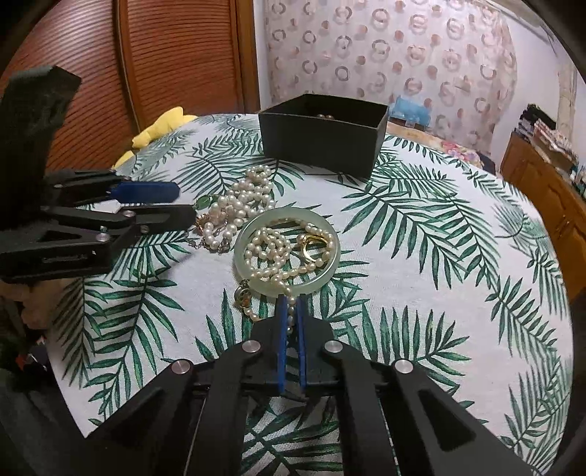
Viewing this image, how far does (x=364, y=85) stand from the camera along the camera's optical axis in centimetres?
154.9

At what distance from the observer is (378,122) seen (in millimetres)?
263

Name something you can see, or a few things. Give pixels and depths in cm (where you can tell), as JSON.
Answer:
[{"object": "pale green bangle", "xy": [330, 268]}, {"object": "round gold pendant", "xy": [243, 295], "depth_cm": 13.2}]

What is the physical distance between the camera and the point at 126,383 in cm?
9.4

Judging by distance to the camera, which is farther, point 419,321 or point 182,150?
point 182,150

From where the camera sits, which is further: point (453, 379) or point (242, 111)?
point (242, 111)

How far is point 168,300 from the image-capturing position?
5.35 inches

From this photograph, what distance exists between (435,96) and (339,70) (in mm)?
876

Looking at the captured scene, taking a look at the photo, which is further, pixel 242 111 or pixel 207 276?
pixel 242 111

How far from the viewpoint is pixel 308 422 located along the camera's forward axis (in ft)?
0.29

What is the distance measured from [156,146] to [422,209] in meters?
0.43

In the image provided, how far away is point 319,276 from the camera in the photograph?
0.14 meters

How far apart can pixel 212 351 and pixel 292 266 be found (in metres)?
0.08

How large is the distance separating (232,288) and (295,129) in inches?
6.64

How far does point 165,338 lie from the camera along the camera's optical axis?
11.8 cm

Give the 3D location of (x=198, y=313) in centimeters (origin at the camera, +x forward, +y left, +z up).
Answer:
(13.0, 5.9, -4.2)

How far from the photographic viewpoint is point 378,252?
0.15 metres

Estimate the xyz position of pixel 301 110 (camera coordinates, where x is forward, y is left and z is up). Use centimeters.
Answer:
(28.8, -1.5, 20.2)
